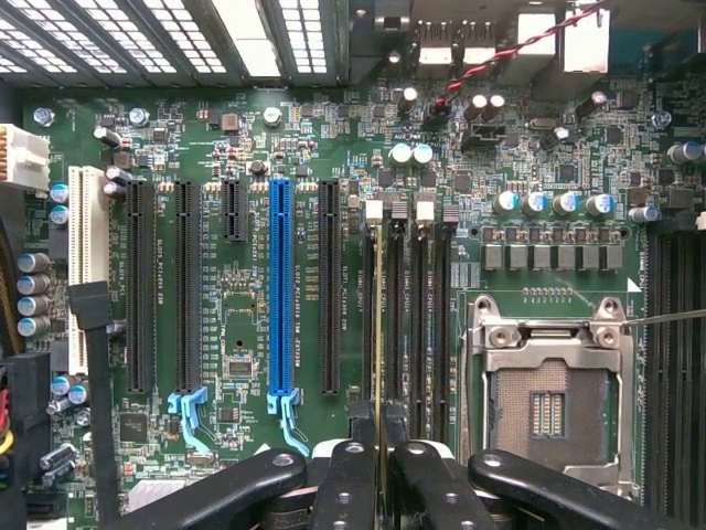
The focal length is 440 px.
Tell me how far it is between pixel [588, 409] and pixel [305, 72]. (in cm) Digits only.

18.8

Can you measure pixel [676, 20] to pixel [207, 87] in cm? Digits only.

19.3

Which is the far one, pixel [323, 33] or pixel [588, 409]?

pixel [588, 409]

